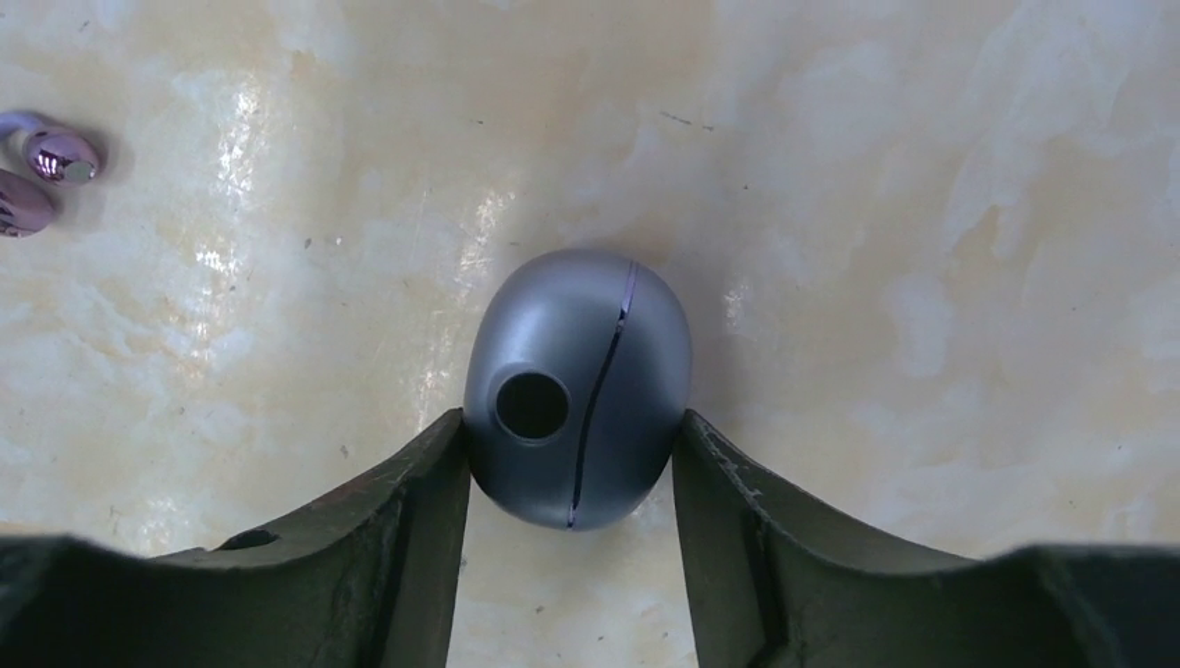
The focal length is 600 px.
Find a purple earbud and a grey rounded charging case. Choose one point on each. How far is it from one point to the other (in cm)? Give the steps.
Purple earbud: pixel (63, 160), depth: about 13.3 cm
Grey rounded charging case: pixel (575, 397), depth: about 12.0 cm
Offset across the image: about 12.6 cm
Depth offset = 13.3 - 12.0 = 1.3 cm
Straight-line distance = sqrt(offset across the image^2 + depth offset^2) = sqrt(12.6^2 + 1.3^2) = 12.7 cm
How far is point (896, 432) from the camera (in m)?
0.150
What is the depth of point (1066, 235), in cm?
13.6
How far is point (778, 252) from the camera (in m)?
0.140
